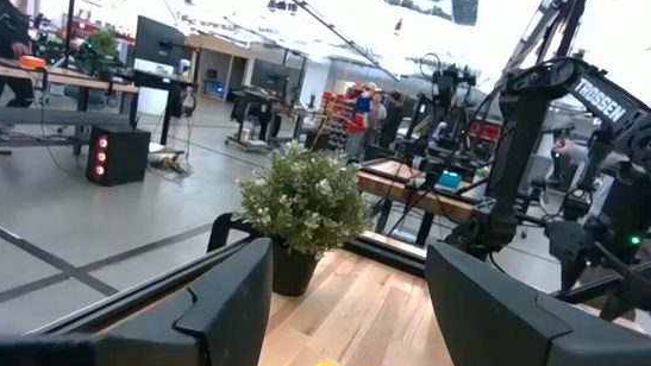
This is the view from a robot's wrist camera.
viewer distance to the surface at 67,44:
2.91m
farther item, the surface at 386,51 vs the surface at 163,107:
the surface at 386,51
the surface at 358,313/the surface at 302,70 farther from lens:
the surface at 302,70
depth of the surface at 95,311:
0.40m
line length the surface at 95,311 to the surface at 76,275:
1.80m
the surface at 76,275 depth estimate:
1.87m
